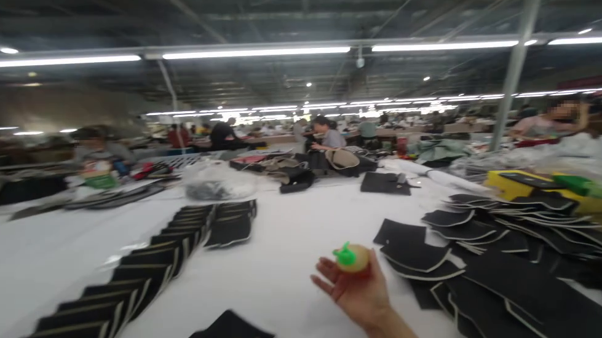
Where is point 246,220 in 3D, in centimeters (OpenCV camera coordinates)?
(-18.0, 23.1, 68.5)

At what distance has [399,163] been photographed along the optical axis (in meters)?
1.194

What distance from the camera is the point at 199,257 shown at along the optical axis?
550 millimetres

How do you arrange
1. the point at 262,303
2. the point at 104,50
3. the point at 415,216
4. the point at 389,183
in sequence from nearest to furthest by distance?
the point at 262,303
the point at 415,216
the point at 389,183
the point at 104,50

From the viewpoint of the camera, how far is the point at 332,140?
2.072 metres

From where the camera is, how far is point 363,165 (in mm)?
1287

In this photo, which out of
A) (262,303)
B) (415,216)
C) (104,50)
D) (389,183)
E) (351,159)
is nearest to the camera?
(262,303)

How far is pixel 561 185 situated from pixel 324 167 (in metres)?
0.904

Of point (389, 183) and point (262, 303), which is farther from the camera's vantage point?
point (389, 183)

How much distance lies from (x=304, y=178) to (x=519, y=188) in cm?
89.0

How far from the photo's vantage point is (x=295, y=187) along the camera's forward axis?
971 mm

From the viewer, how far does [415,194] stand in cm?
78.0

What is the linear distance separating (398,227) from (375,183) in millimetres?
373

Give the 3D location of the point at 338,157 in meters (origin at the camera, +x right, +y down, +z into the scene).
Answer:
(0.231, -0.094, 1.136)

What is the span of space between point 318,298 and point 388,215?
1.358 feet

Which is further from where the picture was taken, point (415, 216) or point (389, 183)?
point (389, 183)

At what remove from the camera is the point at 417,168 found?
1071 mm

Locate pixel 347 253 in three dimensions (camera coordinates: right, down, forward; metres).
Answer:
(0.071, 0.168, 0.280)

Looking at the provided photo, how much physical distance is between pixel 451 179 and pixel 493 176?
0.180 metres

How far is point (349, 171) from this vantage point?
43.62 inches

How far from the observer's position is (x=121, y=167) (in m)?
1.675

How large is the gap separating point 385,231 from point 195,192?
0.901m
